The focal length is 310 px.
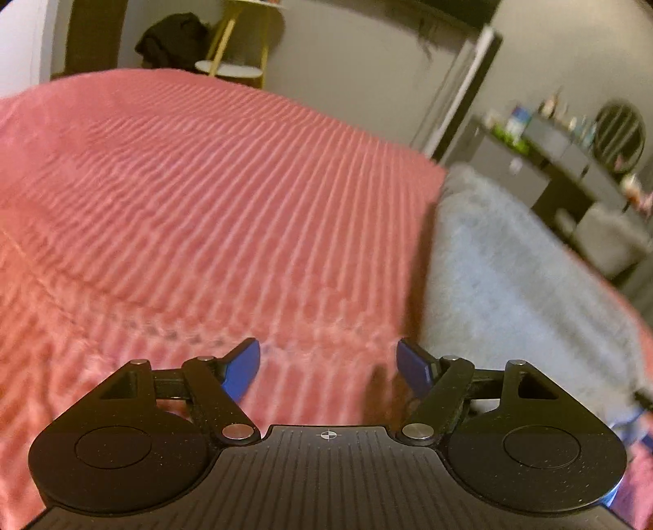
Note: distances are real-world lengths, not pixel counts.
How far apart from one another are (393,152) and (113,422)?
1.494 feet

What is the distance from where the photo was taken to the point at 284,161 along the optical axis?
1.025 feet

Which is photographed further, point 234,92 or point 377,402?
point 234,92

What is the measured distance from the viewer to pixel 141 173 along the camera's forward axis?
0.231m

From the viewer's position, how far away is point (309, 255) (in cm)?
23.0

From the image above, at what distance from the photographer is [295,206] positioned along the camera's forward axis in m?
0.267

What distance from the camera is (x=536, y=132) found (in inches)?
45.11

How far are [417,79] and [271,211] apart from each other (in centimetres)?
162.0

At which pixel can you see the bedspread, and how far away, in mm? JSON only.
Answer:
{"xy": [203, 203], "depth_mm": 232}

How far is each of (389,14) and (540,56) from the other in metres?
0.849

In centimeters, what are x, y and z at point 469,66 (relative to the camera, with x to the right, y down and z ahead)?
(65.9, -95.1, 107.2)

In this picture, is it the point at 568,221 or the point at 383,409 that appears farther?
the point at 568,221

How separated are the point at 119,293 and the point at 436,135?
150.5cm

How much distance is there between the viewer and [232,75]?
1.285 metres

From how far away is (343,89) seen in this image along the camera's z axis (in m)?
1.535

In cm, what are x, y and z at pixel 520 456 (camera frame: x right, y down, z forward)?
(4.1, 3.9, 4.7)

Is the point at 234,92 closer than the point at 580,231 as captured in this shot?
Yes

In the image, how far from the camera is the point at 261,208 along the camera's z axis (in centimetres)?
25.0
